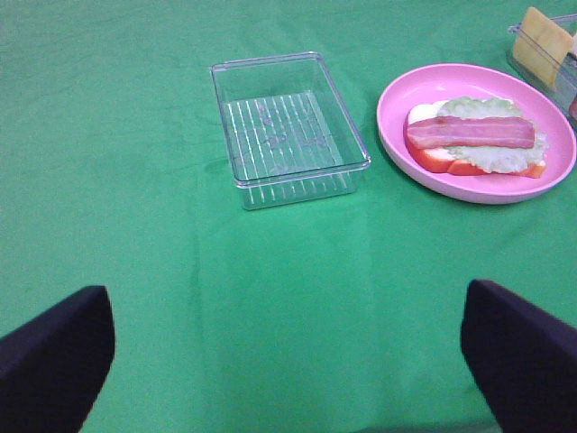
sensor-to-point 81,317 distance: 4.0 in
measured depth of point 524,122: 19.4 in
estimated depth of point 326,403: 13.1 in
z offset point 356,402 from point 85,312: 9.1 in
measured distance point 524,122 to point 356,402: 13.9 in
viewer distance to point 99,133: 20.2 in
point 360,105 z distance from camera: 21.7 in
